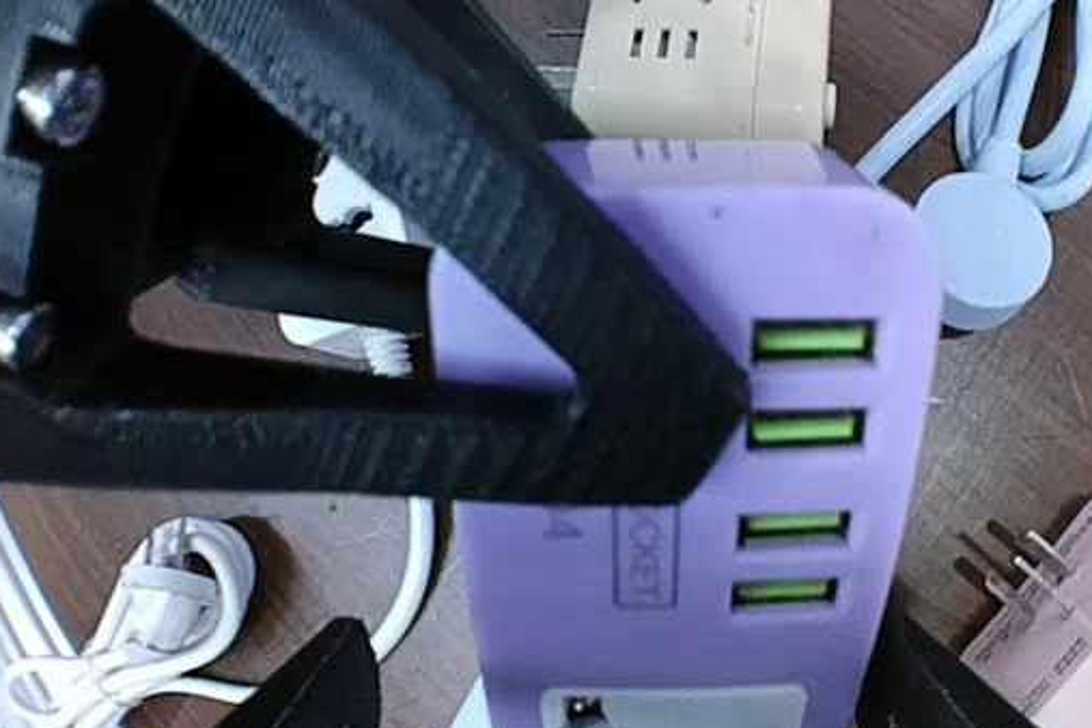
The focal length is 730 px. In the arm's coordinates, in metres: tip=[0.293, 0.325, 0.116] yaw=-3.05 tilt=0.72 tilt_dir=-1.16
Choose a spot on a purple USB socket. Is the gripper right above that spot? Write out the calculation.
Purple USB socket: at (683, 647)
Where the gripper would land: (617, 662)
Error right in the picture: about 0.013 m
Error up in the picture: about 0.006 m
Picture right, in the arm's axes = (cos(yaw), sin(yaw)) = (cos(-3.05), sin(-3.05)) = (-0.996, -0.091)
Picture up, in the arm's axes = (-sin(yaw), cos(yaw)) = (0.091, -0.996)
Move = error right * picture right + error up * picture up = 0.013 * (-0.996, -0.091) + 0.006 * (0.091, -0.996) = (-0.012, -0.007) m
New position = tip + move = (0.293, 0.325) + (-0.012, -0.007) = (0.281, 0.318) m
Distance to move = sqrt((-0.012)^2 + (-0.007)^2) = 0.014 m
Lined up (within 0.02 m)? 0.014 < 0.02, so yes
